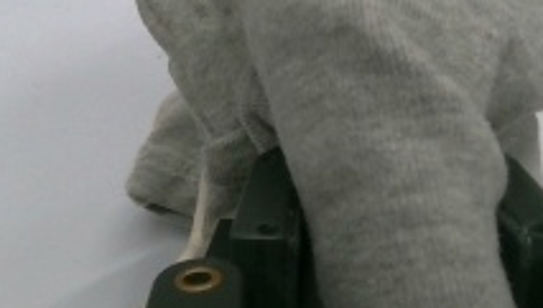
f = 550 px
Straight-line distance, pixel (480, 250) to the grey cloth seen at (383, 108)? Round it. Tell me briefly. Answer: Straight line: 0.02 m.
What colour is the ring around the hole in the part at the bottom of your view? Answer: Brass or gold
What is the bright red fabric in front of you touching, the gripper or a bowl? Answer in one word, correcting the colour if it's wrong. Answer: Grey
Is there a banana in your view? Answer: No, there is no banana in view.
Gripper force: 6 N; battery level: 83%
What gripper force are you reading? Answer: 6 N
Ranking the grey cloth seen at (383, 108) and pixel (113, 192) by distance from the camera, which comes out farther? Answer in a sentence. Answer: Pixel (113, 192) is further.
